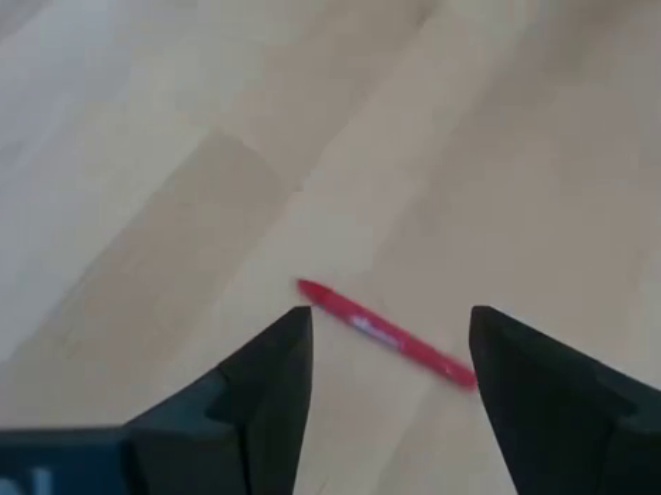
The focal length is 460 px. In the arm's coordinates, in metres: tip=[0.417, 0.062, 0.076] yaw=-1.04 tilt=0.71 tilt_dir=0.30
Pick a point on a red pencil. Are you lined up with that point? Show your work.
Red pencil: at (345, 309)
Going straight down, the gripper lands at: (338, 361)
Error right in the image ≈ 0.002 m
Error up in the image ≈ 0.022 m
Image right, in the arm's axes = (cos(yaw), sin(yaw)) = (cos(-1.04), sin(-1.04)) = (0.506, -0.862)
Image up, in the arm's axes = (-sin(yaw), cos(yaw)) = (0.862, 0.506)
Move = error right · image right + error up · image up = 0.002 · (0.506, -0.862) + 0.022 · (0.862, 0.506) = (0.020, 0.009) m
New position = tip + move = (0.417, 0.062) + (0.020, 0.009) = (0.437, 0.071) m
Length of the move = √(0.020² + 0.009²) = 0.022 m
Lined up (within 0.02 m)? 0.022 ≥ 0.02, so no
